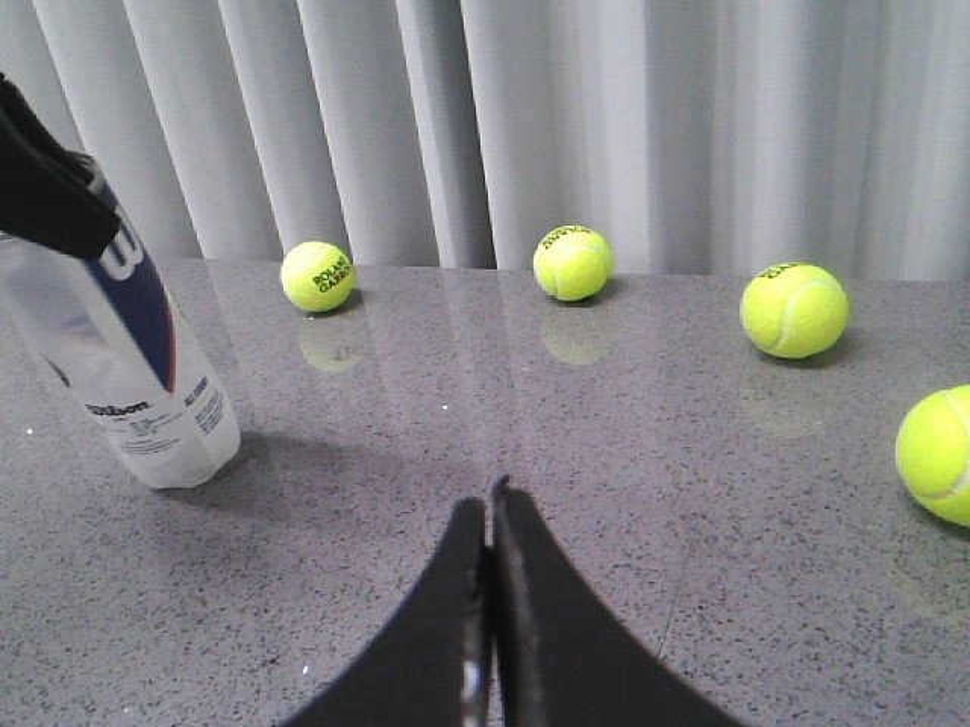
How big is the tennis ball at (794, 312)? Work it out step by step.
True size ≈ 6.4 cm
Edges: (794, 262), (794, 358)
Size in pixels = 358 - 262 = 96 px
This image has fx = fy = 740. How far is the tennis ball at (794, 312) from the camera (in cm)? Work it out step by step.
Depth = focal length * true size / size in pixels = 740 * 6.4 / 96 = 49.3 cm
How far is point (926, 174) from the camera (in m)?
0.60
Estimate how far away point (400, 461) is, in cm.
48.0
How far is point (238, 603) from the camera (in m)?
0.39
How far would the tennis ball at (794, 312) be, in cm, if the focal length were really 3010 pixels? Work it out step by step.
Depth = focal length * true size / size in pixels = 3010 * 6.4 / 96 = 200.7 cm
